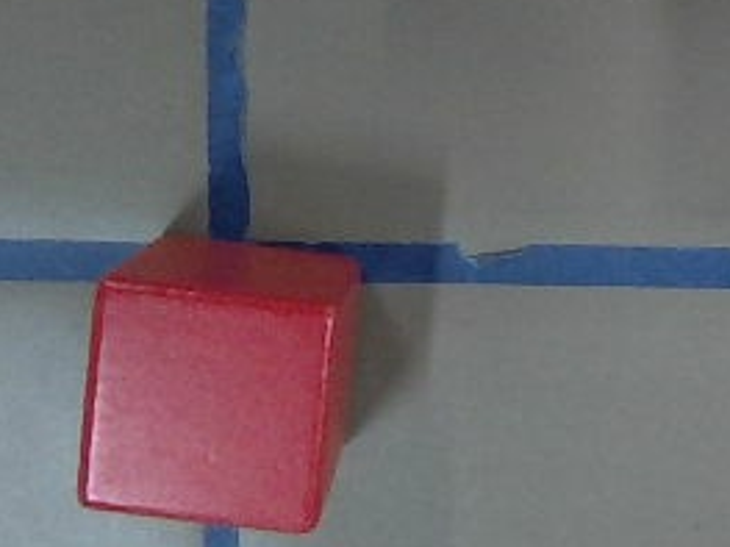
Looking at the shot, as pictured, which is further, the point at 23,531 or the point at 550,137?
the point at 23,531

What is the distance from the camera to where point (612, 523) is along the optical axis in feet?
1.028

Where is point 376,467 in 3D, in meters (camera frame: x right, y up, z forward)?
(0.003, -0.046, 0.317)

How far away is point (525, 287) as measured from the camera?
30.4 cm

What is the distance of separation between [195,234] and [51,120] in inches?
1.68

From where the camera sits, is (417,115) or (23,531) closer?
(417,115)

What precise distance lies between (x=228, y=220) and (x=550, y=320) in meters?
0.080

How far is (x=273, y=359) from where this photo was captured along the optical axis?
0.263 meters

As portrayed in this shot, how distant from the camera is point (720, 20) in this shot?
287mm

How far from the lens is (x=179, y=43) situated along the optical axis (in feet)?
0.987

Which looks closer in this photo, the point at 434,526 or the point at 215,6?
the point at 215,6

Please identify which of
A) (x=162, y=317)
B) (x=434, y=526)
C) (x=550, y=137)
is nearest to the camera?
(x=162, y=317)

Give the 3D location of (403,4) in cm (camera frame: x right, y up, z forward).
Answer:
(0.9, 6.2, 29.4)

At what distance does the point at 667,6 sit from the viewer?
28.8 centimetres

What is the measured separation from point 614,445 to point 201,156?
0.393 ft

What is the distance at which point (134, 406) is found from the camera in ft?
0.875

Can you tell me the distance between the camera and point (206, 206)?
308 mm

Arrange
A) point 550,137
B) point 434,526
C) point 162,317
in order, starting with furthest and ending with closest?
point 434,526
point 550,137
point 162,317

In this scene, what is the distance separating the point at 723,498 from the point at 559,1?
125mm

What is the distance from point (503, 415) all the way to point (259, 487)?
0.070 m

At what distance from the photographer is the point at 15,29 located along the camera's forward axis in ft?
0.997

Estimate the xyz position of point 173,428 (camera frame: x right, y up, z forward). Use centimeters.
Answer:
(-3.8, -3.1, 26.7)

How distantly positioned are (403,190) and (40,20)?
9.3 cm
